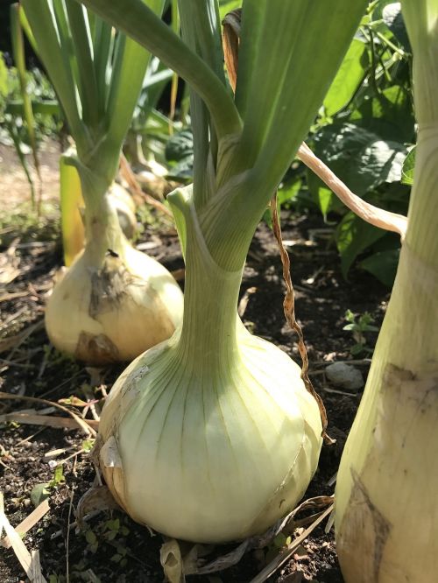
The twig on ground located at (289, 550) has a depth from the camera of 0.471 m.
Based on the photo, the length of the small pebble located at (344, 376) is estimated at 0.028 m.
Measured along its longest side, the larger of the onion located at (209, 420) and the brown dry stem located at (292, 314) is the onion.
For the onion located at (209, 420), the width is 0.110 m.
Of the pair the onion located at (209, 420) and the broad green leaf located at (359, 156), the one farther out is the broad green leaf.
